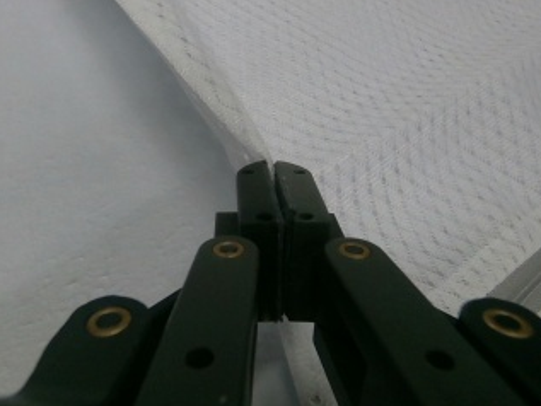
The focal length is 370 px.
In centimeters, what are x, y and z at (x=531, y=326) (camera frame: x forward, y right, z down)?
(6.1, 4.1, 2.0)

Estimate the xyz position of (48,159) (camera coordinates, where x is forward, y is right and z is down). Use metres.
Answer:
(0.118, -0.074, -0.014)

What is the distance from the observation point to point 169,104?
0.13m

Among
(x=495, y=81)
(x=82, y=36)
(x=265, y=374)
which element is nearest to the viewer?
(x=265, y=374)

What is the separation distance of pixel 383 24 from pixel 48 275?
175mm

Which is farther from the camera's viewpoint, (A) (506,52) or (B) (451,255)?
(A) (506,52)

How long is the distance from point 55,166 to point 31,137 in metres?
0.01

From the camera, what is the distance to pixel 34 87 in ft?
0.42

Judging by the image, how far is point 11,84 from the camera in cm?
12.7

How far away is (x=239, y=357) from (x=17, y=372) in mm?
77

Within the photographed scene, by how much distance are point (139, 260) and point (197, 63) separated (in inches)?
2.98

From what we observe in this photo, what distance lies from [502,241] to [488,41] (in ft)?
0.37

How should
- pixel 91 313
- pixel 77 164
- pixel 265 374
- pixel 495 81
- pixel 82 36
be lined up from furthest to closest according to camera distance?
1. pixel 495 81
2. pixel 82 36
3. pixel 77 164
4. pixel 265 374
5. pixel 91 313

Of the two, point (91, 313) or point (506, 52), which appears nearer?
point (91, 313)

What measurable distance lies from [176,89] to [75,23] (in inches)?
2.16

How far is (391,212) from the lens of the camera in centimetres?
13.6

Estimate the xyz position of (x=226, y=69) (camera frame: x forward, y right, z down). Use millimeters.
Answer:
(148, -18, -54)

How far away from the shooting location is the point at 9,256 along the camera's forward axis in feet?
0.34

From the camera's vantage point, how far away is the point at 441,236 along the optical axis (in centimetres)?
12.8

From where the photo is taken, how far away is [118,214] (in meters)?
0.12

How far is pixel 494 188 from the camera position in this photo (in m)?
0.15

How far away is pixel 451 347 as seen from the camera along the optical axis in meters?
0.05
